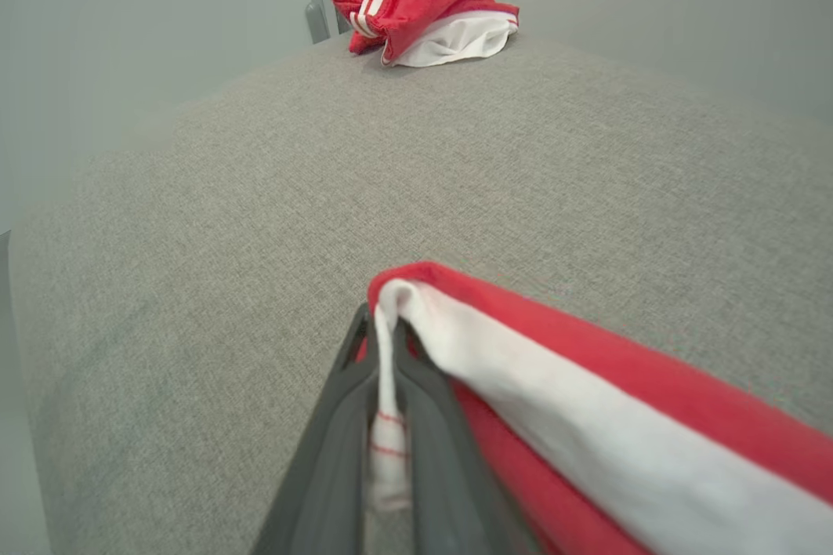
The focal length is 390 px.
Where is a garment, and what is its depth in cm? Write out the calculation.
Location: (436, 32)
Edges: (353, 33), (513, 33)
Apparent span = 513 - 353 = 160 px
Real span ≈ 14.0 cm
Distance from the camera = focal length · real span / apparent span = 390 · 14.0 / 160 = 34.1 cm
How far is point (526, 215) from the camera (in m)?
0.193
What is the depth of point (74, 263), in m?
0.254
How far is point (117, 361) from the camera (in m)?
0.197
